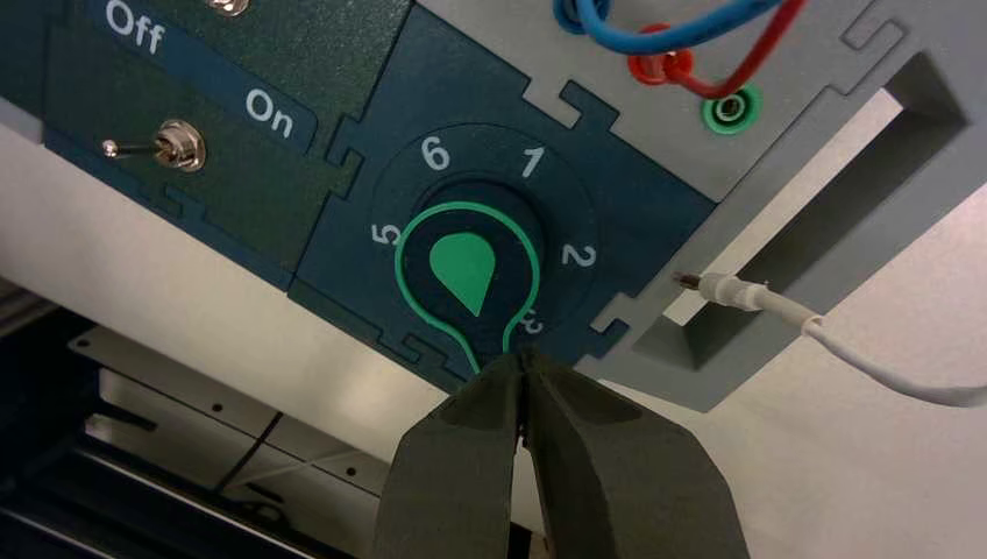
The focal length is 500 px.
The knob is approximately 4.5 cm in width.
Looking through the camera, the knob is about 13.8 cm away.
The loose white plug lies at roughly 12.2 cm from the camera.
